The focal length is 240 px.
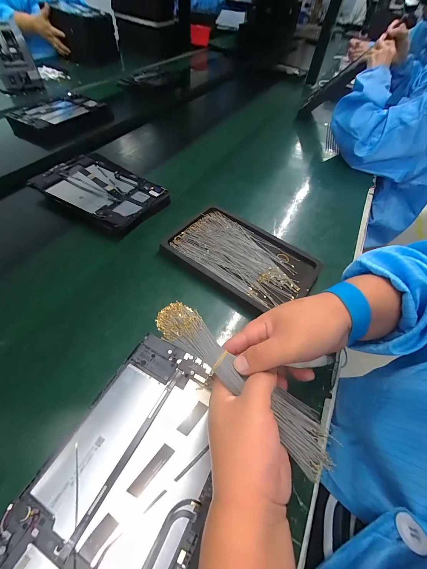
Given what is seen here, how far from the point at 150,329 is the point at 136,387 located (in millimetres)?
83

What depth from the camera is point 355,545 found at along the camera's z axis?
0.599ft

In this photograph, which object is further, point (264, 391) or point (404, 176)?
point (404, 176)

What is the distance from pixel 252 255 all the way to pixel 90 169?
1.332 ft

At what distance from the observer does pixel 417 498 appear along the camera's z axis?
16.6 cm

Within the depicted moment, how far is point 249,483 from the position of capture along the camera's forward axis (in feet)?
0.505

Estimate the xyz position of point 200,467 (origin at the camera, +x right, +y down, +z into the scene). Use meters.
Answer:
(-0.012, 0.176, 0.227)

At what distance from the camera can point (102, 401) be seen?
0.256m

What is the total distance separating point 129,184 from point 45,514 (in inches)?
19.78

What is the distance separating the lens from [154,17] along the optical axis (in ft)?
3.553

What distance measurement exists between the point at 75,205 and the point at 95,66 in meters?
1.070

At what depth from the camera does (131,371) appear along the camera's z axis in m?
0.274

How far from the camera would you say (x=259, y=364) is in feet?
0.662

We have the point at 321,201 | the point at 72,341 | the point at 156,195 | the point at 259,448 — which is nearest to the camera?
the point at 259,448

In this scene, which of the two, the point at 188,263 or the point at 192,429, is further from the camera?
the point at 188,263

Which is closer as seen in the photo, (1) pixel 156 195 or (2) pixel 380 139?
(1) pixel 156 195

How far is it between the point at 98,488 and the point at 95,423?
5.4cm

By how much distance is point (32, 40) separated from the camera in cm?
98.5

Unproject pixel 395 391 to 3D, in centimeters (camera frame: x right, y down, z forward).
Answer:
(15.6, 9.1, 20.3)

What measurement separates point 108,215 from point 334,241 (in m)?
0.441

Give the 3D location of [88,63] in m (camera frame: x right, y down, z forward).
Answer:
(-0.552, -0.979, 1.049)

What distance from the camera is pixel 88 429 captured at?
0.239m

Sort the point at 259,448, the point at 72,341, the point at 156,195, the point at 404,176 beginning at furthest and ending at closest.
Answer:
the point at 404,176, the point at 156,195, the point at 72,341, the point at 259,448
